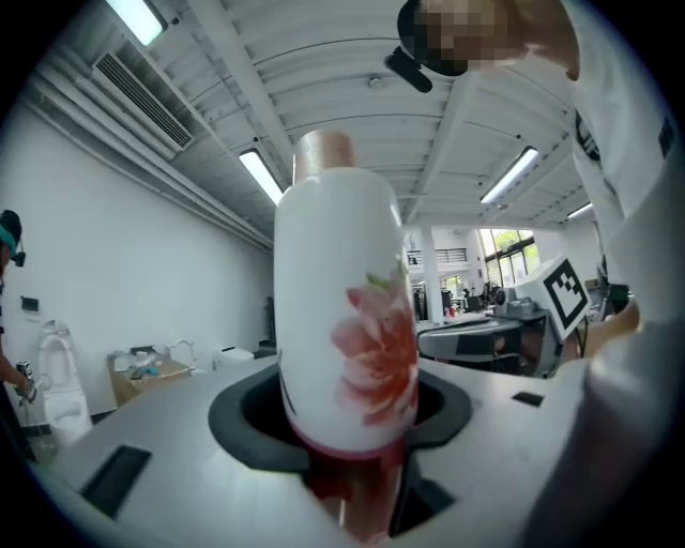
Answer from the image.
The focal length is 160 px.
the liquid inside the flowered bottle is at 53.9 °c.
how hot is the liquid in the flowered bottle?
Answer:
it's at 53.9 °c.
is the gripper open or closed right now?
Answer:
it looks closed around the bottle.
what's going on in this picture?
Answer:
a wide-angle view from a gripper shows a white bottle with a pink flower on it up close, in a big white room with people, toilets and equipment around.
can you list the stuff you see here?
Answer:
floral bottle, gripper, two people, toilets, cardboard box, black and white marker, ceiling lights, windows
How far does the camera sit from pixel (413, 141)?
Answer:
4.9 feet
